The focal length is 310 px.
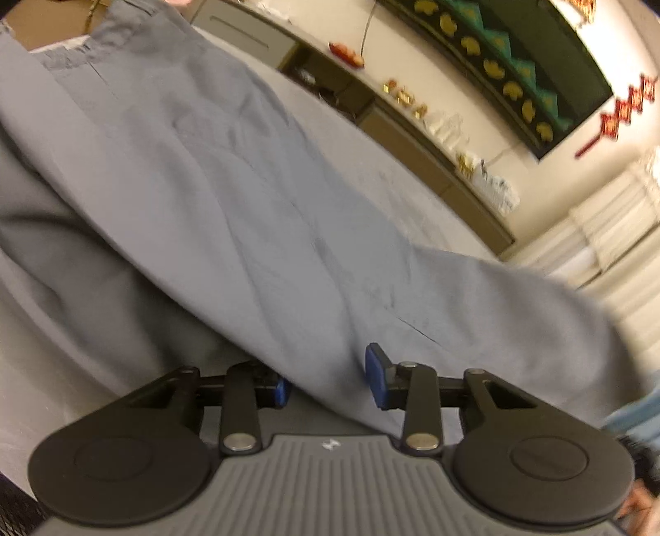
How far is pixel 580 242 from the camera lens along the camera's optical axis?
1.528 metres

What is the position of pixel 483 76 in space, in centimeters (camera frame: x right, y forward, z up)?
(84.7, 127.8, 116.1)

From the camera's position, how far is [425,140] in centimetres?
143.6

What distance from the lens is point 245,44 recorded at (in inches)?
45.42

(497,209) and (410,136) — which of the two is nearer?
(410,136)

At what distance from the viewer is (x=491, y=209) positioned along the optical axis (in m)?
1.615

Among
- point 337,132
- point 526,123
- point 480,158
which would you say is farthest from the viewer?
point 480,158

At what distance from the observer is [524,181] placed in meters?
1.716

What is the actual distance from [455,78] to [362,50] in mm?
553

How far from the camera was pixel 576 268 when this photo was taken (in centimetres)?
160.5

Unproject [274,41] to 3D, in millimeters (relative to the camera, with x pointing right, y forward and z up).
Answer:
(-274, 1140, 1186)

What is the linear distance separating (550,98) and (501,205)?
2.713 feet

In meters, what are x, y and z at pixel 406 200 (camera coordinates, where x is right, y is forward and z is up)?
(0.136, 0.528, 0.151)

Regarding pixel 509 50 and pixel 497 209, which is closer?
pixel 509 50

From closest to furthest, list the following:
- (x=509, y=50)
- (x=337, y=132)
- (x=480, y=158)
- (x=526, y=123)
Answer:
(x=337, y=132) < (x=509, y=50) < (x=526, y=123) < (x=480, y=158)

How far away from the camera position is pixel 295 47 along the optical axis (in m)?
1.173

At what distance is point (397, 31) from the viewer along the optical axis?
49.76 inches

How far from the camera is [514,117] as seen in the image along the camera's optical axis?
1393 millimetres

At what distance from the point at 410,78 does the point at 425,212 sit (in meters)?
1.405

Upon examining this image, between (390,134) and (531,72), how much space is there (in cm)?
99.0

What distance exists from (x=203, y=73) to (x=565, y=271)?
221.9 centimetres

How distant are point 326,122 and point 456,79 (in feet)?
4.771

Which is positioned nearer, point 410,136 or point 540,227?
point 410,136
